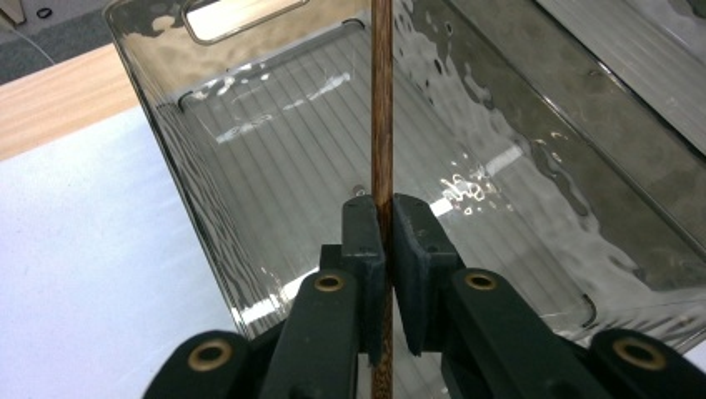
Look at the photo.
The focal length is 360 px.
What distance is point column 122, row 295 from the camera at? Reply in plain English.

The depth is 20.2 cm.

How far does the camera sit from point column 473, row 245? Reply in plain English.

The camera is 20.5 cm from point column 473, row 245.

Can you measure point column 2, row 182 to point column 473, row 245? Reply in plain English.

29.8 cm

